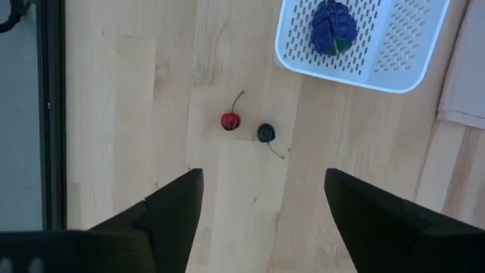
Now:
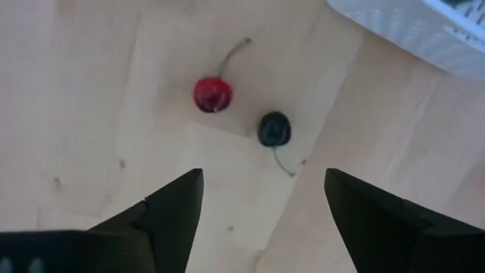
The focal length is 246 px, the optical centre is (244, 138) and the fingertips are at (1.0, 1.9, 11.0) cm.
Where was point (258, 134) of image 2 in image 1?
[258, 136]
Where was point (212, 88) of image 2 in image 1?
[229, 117]
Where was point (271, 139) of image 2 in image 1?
[265, 137]
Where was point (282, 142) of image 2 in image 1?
[271, 138]
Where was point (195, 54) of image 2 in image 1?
[218, 103]
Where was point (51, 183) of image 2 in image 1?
[152, 185]
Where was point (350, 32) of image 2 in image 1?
[294, 76]
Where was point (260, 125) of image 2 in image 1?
[257, 132]
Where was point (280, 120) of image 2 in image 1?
[267, 127]
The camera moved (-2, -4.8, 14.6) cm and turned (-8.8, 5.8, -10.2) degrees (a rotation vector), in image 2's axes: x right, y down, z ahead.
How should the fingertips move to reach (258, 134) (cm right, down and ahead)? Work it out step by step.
Match in image 1: (258, 136)
Lens distortion: small
Corrected for the turn = (258, 136) rotated by (8.8, -5.8, 10.2) degrees = (237, 98)
Parallax in y = 98 - 134 = -36 px
Pixels from centre = 98 - 138 = -40 px
Depth = (focal length * move down - pixels from centre * move ahead) / parallax = (246 * (-4.8) - (-40) * 14.6) / (-36) = (-1180.8 - (-584)) / (-36) = -596.8 / (-36) = 16.6 cm
Right of the camera = (x - centre x) * depth / focal length = (258 - 244) * 16.6 / 246 = 0.9 cm
Down from the camera = (y - centre y) * depth / focal length = (134 - 138) * 16.6 / 246 = -0.3 cm
Offset = (right, down, depth) - fingertips = (0.9, -0.3, 16.6) - (1.0, 1.9, 11.0) = (-0.1, -2.2, 5.6) cm
Would the fingertips close on that exact spot? no
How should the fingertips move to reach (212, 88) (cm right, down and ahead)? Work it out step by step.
Match in image 1: (229, 117)
Lens distortion: small
Corrected for the turn = (229, 117) rotated by (8.8, -5.8, 10.2) degrees = (211, 73)
Parallax in y = 73 - 88 = -15 px
Pixels from centre = 73 - 138 = -65 px
Depth = (focal length * move down - pixels from centre * move ahead) / parallax = (246 * (-4.8) - (-65) * 14.6) / (-15) = (-1180.8 - (-949)) / (-15) = -231.8 / (-15) = 15.5 cm
Right of the camera = (x - centre x) * depth / focal length = (212 - 244) * 15.5 / 246 = -2.0 cm
Down from the camera = (y - centre y) * depth / focal length = (88 - 138) * 15.5 / 246 = -3.2 cm
Offset = (right, down, depth) - fingertips = (-2.0, -3.2, 15.5) - (1.0, 1.9, 11.0) = (-3.0, -5.1, 4.5) cm
Would the fingertips close on that exact spot? no
